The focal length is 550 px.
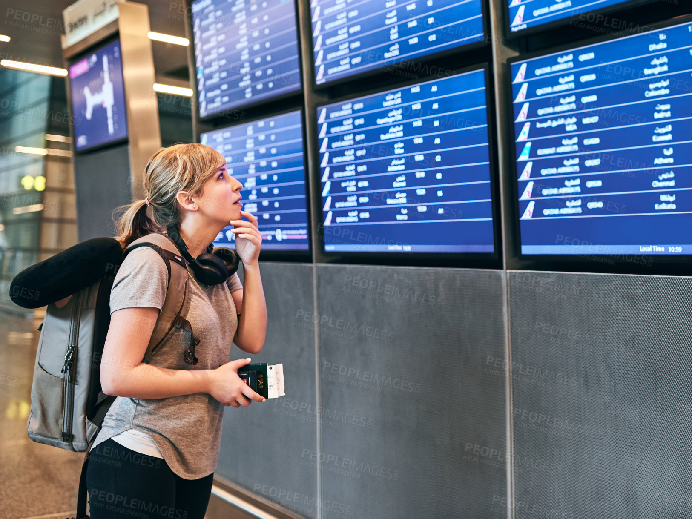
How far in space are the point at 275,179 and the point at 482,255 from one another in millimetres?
1281

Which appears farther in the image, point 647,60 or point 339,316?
point 339,316

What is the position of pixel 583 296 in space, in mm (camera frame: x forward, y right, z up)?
(1734, 749, -118)

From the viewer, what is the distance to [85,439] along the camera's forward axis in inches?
58.2

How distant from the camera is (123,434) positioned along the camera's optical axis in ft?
4.62

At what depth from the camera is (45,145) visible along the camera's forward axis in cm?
580

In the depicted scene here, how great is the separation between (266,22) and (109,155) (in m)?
1.83

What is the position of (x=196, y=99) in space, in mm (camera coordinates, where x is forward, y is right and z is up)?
(3380, -915, 980)

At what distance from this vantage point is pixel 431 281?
2.17 meters

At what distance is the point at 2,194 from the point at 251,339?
5.34 meters

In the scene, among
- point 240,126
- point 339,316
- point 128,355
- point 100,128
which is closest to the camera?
point 128,355

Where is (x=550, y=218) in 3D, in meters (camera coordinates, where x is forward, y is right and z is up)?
(1.82, 0.68, 0.14)

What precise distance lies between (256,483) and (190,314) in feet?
6.24

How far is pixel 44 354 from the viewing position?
4.98 ft

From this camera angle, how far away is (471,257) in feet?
6.75

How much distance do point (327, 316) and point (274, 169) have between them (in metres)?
0.83

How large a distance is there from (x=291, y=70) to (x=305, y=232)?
0.82 meters

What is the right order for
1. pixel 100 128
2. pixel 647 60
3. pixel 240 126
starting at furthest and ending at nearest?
1. pixel 100 128
2. pixel 240 126
3. pixel 647 60

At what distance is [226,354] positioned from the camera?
161 centimetres

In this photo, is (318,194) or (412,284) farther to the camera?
(318,194)

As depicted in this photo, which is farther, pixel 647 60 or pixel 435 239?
pixel 435 239

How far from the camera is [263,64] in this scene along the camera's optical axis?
290 centimetres

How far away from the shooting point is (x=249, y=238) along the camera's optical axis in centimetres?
169
